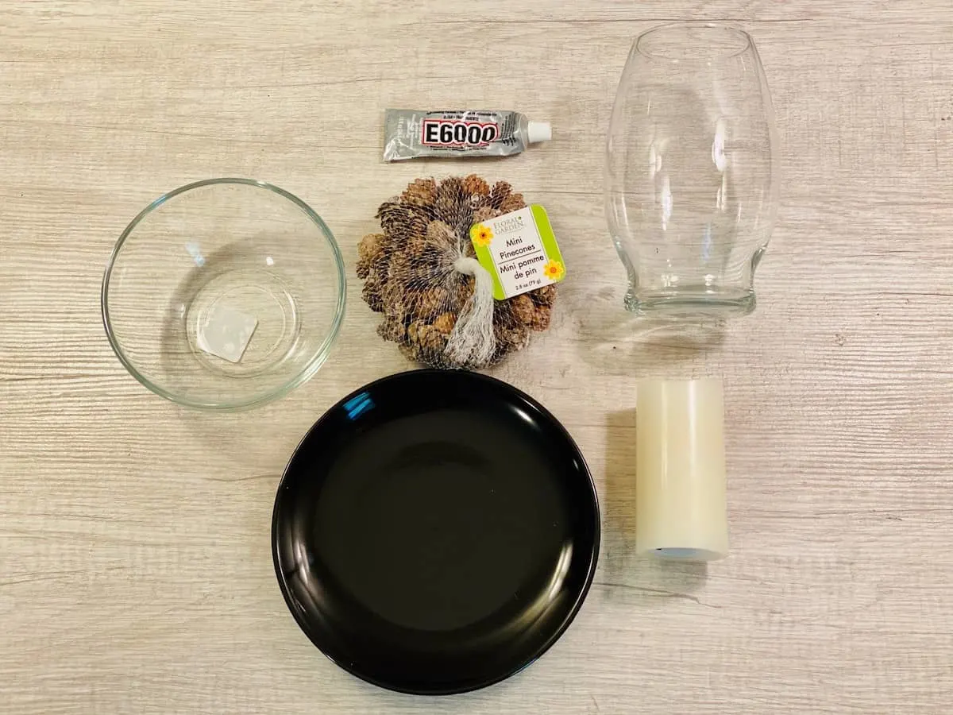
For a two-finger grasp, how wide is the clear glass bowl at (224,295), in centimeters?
Maybe 13.5 centimeters.

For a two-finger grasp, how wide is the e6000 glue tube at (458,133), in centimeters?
Maybe 2.8 centimeters.

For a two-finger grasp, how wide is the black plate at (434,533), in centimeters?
Maybe 18.4 centimeters.

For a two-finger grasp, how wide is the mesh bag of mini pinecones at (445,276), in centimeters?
Maybe 10.8 centimeters.

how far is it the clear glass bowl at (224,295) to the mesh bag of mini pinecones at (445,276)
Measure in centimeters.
14.1 centimeters

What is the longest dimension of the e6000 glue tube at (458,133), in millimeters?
102 millimeters end to end.

